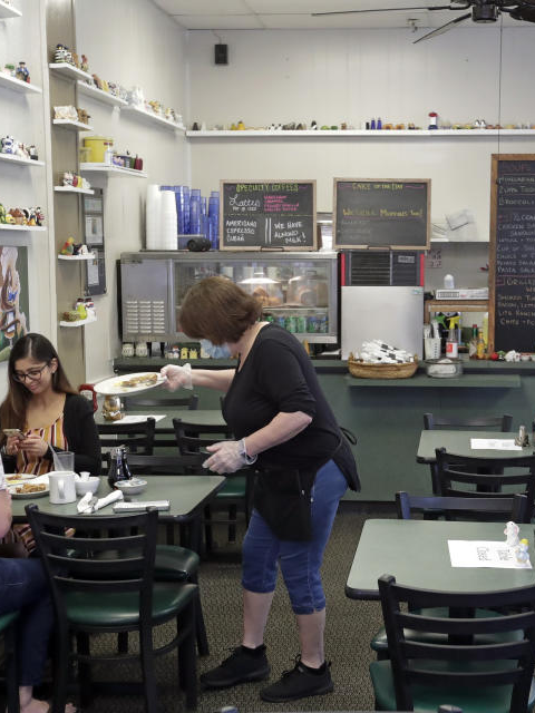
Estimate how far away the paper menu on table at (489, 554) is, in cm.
283.8
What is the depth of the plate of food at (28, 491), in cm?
341.4
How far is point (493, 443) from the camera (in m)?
4.500
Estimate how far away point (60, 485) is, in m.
3.309
